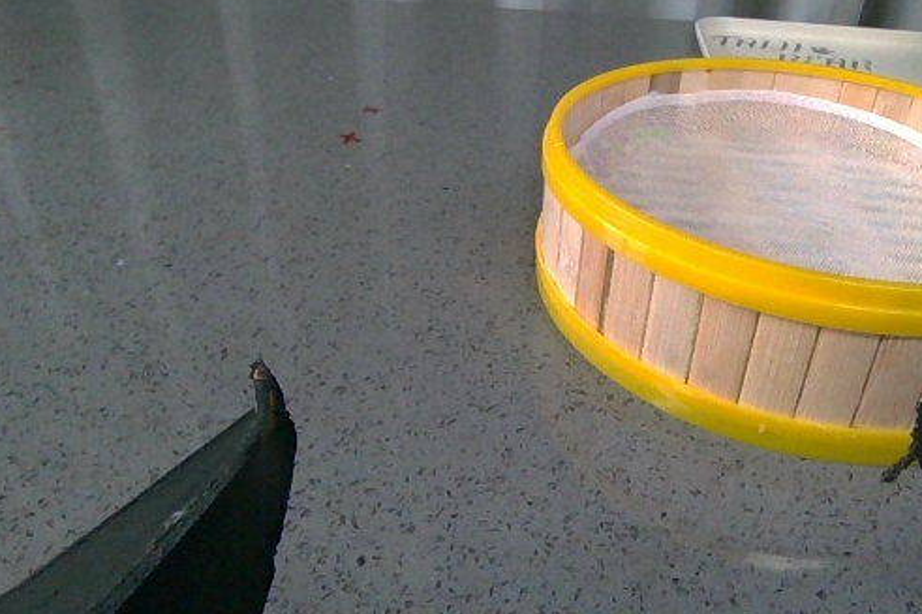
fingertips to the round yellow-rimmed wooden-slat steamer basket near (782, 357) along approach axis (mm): 105
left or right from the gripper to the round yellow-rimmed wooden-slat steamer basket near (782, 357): right
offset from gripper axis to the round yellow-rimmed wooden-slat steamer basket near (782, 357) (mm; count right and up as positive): 67, -68
